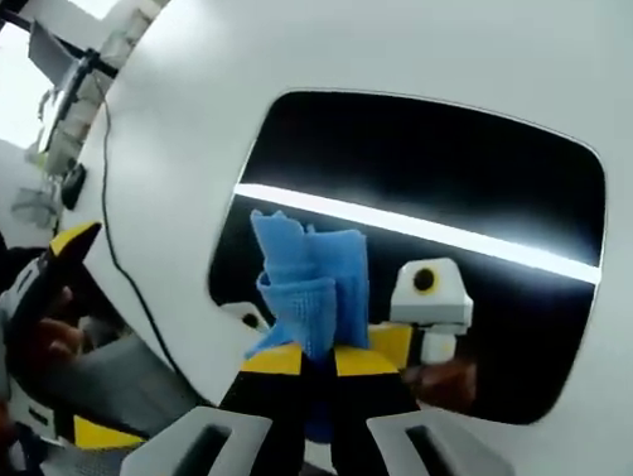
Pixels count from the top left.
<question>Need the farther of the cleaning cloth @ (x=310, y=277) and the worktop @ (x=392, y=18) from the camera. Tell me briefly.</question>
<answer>the worktop</answer>
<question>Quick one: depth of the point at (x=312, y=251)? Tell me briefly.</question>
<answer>105 millimetres.</answer>
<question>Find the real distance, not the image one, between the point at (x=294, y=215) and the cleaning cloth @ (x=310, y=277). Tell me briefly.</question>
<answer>About 64 millimetres apart.</answer>
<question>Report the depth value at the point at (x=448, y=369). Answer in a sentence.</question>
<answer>It's about 109 millimetres away.</answer>
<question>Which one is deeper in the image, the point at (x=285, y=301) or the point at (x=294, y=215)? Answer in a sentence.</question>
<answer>It would be the point at (x=294, y=215).</answer>
